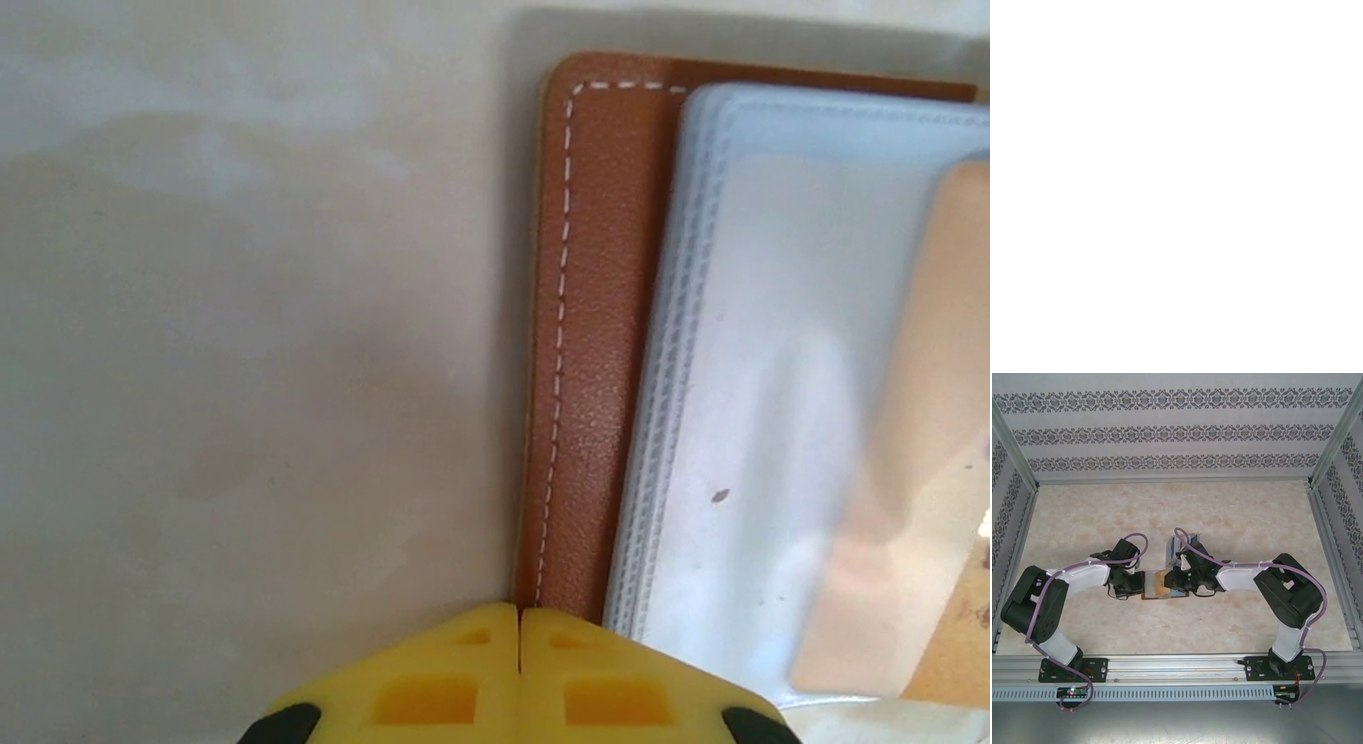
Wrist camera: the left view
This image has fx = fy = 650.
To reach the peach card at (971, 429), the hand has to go right.
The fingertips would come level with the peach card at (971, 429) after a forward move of 0.7 in.
